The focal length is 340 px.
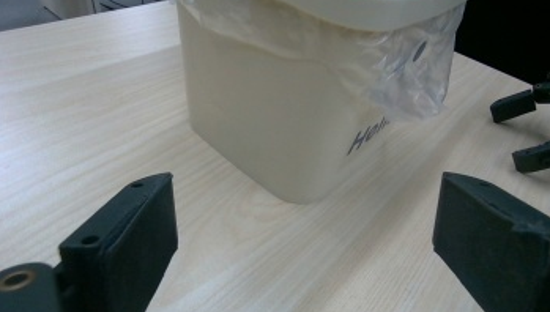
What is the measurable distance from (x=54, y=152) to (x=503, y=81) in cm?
52.3

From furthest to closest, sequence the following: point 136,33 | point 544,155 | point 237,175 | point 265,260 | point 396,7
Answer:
point 136,33
point 544,155
point 237,175
point 265,260
point 396,7

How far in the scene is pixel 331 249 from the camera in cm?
22.5

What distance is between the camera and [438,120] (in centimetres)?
36.2

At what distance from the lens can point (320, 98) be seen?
0.19 m

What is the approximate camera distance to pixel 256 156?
244 mm

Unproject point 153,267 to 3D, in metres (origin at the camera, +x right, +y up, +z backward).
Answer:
(-0.029, -0.027, -0.081)

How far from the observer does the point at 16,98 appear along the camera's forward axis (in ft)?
0.96

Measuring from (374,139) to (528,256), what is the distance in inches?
8.32

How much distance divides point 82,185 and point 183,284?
0.10 m

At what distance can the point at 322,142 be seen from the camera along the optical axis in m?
0.21

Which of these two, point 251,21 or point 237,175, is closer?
point 251,21

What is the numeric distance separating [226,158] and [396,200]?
13.8cm

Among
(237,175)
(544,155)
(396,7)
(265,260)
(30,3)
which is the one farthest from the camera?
(30,3)

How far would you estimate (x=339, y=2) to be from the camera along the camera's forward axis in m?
0.15

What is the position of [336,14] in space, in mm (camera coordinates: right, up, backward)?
(27, 62, -151)

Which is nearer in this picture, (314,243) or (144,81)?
(314,243)

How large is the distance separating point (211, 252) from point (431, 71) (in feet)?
0.58

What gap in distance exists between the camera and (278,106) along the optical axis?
207 mm

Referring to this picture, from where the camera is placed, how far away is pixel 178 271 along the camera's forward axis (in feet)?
0.65

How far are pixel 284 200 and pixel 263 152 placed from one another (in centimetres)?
4.1

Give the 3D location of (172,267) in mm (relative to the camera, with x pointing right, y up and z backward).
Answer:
(-60, -66, -201)

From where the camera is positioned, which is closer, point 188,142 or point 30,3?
point 188,142
